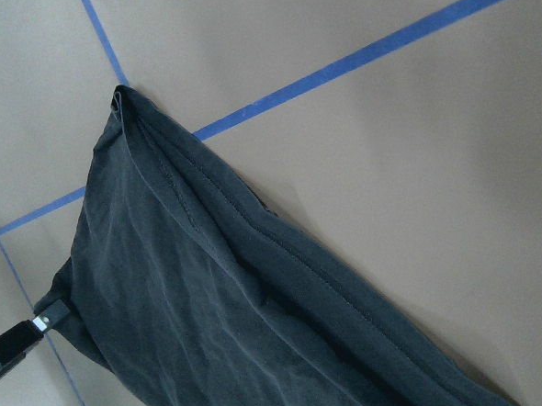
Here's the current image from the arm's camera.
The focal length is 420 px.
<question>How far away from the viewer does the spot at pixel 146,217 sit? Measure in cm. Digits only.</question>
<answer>42.5</answer>
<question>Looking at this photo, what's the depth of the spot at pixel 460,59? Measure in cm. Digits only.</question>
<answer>24.5</answer>
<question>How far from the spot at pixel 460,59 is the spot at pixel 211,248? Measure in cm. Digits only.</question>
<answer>24.2</answer>
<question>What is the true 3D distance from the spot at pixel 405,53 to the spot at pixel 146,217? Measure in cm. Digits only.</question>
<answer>28.5</answer>
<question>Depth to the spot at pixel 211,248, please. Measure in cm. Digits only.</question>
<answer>37.7</answer>
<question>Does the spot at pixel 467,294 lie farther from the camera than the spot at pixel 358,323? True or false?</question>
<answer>false</answer>
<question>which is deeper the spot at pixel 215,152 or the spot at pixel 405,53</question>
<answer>spot at pixel 215,152</answer>
